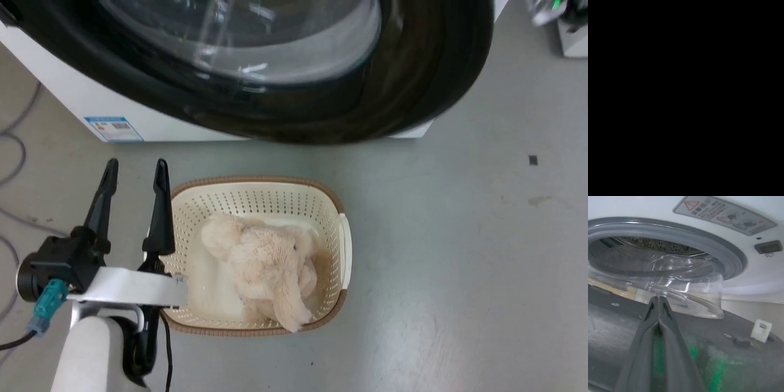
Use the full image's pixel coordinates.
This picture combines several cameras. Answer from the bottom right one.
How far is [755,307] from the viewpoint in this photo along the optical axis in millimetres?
614

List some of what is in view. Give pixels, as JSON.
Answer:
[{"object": "glass bowl", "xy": [673, 286]}, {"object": "grey gasket", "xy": [645, 227]}, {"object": "white latch hook", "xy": [760, 328]}]

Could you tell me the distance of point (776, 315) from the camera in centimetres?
57.0

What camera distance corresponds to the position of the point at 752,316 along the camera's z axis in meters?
0.615

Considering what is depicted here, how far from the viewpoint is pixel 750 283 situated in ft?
1.034
